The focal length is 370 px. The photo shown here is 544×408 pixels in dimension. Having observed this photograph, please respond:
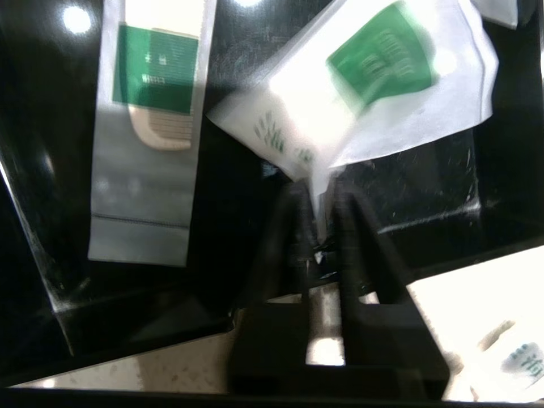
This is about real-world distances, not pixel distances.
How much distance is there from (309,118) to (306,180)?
0.066 feet

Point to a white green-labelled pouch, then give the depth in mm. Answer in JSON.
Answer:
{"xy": [381, 96], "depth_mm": 112}

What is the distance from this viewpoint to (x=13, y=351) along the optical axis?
0.132m

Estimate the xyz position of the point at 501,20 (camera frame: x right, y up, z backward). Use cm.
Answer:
(8.0, 6.4, -12.4)

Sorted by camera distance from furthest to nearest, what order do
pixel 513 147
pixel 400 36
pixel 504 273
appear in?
pixel 504 273
pixel 513 147
pixel 400 36

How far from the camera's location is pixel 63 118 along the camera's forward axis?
14.7 cm

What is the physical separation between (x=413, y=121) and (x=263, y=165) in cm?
6.2

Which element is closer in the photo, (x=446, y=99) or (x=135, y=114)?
(x=446, y=99)

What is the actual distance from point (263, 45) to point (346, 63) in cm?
4.6

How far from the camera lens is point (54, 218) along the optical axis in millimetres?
154

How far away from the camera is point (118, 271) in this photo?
0.159 metres

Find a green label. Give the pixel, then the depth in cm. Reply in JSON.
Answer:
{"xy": [156, 72], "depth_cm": 14.2}

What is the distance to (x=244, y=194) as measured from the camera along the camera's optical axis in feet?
0.517

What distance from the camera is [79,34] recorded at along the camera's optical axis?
0.465 feet

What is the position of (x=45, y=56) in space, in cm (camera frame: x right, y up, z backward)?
(-8.5, 5.5, -14.3)

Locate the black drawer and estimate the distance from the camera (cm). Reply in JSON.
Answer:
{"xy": [517, 224], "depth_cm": 14.3}

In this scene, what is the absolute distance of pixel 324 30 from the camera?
114mm

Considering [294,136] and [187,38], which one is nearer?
[294,136]

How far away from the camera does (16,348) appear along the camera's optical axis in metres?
0.133

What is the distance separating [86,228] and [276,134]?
91 millimetres
